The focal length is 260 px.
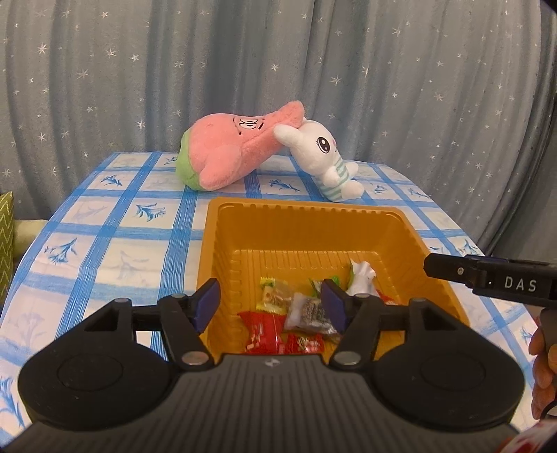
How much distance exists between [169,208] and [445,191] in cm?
107.2

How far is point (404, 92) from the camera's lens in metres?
0.644

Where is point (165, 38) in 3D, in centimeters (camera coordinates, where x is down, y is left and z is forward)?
(-43.7, 25.5, 47.4)

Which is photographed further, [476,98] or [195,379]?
[476,98]

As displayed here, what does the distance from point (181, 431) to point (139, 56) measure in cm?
68.4

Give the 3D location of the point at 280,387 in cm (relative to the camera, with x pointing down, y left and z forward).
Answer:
(3.8, -0.2, 5.0)

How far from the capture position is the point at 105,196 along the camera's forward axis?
40.6cm

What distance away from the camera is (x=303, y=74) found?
1.795 ft

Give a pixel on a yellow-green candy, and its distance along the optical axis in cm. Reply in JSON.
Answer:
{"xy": [273, 294], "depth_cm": 26.6}

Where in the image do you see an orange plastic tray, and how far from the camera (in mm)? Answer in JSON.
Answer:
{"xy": [306, 230], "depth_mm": 339}

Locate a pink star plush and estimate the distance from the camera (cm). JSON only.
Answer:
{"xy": [233, 156], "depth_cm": 39.3}

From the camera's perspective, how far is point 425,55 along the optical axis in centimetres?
56.5

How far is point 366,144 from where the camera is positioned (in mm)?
742

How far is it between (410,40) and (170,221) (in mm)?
795

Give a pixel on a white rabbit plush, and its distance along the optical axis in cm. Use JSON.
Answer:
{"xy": [323, 160], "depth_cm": 41.4}

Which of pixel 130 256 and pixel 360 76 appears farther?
pixel 360 76

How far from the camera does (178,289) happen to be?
0.279 m

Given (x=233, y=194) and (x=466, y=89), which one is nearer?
(x=233, y=194)

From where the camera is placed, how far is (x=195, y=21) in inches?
18.18

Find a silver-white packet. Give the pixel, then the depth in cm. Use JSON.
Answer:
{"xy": [360, 278], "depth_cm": 29.0}

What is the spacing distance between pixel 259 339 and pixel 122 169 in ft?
1.578

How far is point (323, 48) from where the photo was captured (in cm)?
52.9
